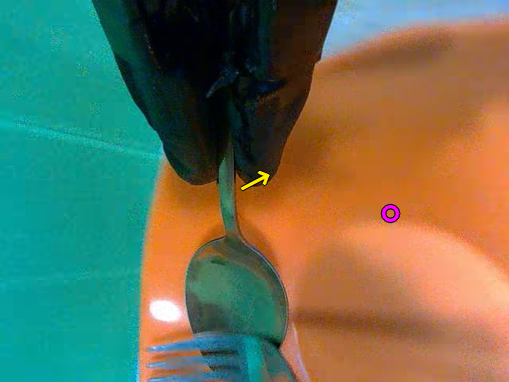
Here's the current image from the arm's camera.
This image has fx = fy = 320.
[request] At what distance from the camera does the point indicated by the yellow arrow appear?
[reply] approx. 3.5 inches
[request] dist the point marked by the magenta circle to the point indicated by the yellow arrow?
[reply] approx. 2.1 inches
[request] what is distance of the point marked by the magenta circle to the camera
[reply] approx. 4.5 inches
